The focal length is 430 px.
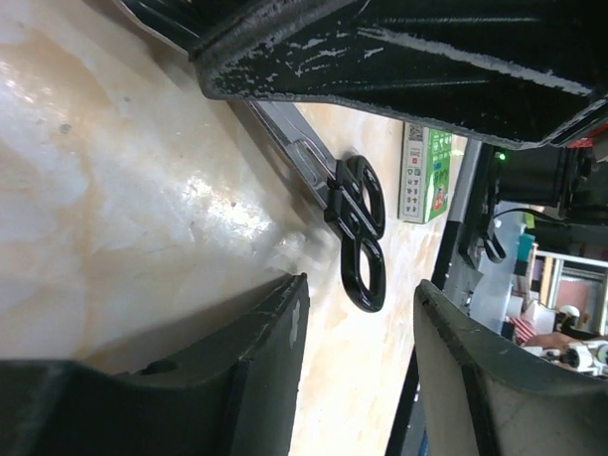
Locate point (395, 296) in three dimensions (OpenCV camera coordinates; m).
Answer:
(0.055, 0.040, 0.249)

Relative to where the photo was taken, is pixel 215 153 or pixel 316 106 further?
pixel 316 106

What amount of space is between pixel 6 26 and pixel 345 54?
56mm

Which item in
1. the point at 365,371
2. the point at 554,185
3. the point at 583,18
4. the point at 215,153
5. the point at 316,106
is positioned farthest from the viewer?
the point at 554,185

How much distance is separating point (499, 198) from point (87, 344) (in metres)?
0.390

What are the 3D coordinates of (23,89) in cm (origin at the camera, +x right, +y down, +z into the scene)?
(-4.5, -2.2, 7.4)

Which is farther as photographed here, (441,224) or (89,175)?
(441,224)

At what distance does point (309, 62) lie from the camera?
0.088 m

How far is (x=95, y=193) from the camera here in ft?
0.286

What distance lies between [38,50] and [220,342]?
2.37 inches

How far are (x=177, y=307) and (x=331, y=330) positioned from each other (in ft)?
0.296

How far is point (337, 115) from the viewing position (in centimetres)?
15.7

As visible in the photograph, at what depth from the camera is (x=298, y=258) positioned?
0.502ft

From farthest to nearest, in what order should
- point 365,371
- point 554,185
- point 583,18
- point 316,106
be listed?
point 554,185 → point 365,371 → point 316,106 → point 583,18

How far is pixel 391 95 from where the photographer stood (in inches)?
3.84

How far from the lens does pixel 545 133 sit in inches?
3.67

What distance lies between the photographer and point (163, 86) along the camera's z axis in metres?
0.095

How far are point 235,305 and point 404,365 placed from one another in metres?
0.199

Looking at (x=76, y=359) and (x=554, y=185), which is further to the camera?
(x=554, y=185)

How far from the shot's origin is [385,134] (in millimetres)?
197

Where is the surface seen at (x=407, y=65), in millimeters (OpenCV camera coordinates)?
(22, -35, 91)

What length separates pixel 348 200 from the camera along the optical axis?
149 millimetres
